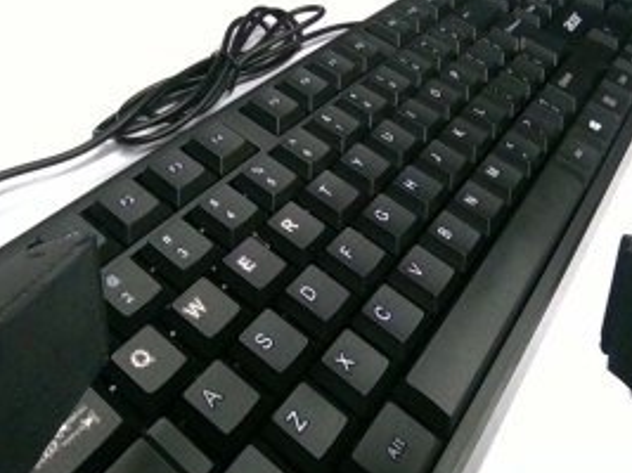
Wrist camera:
Q1. depth of the point at 405,405
(Unit: inches) A rough figure will do.
A1. 5 inches

Q2. How far away does the point at 346,417 sit from the point where this was shot in inches? A rough figure will do.
A2. 5 inches

Q3. Judging from the image, how far is the point at 346,417 from the point at 616,150 in inches? A rough figure will do.
A3. 7 inches

Q4. How far is the point at 569,169 from me, looking through this camera in inches? A rough figure will do.
A4. 8 inches

